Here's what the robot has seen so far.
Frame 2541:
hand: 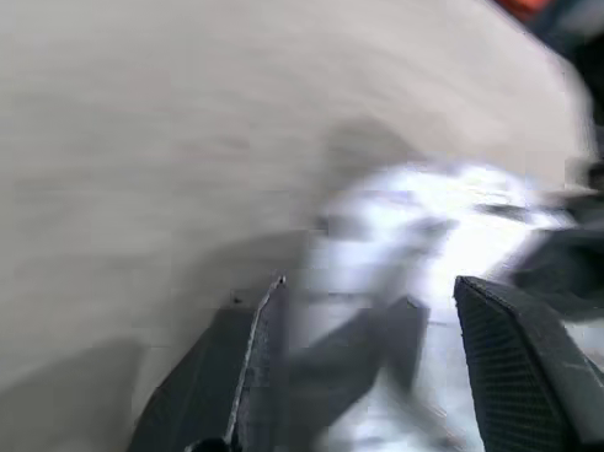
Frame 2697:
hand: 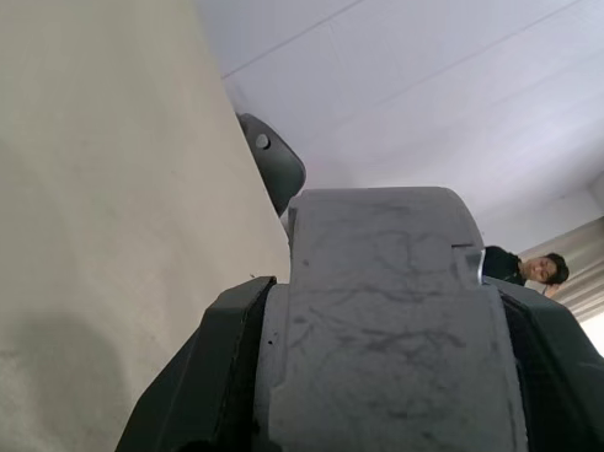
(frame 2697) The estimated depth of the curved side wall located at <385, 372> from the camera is 6.5 cm.
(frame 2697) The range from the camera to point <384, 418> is 6.1 cm.
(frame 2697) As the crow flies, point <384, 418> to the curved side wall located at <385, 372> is 0.6 cm.
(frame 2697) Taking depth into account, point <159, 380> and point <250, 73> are 96.9 cm apart.
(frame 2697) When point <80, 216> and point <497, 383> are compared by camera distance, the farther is point <80, 216>.
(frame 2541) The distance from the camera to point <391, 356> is 11.3 cm.
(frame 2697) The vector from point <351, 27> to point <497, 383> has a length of 97.2 cm.
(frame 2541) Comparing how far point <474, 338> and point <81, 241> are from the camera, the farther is point <81, 241>.
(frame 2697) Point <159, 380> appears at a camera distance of 6.9 cm.
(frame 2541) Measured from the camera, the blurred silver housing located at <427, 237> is 13.6 cm away.
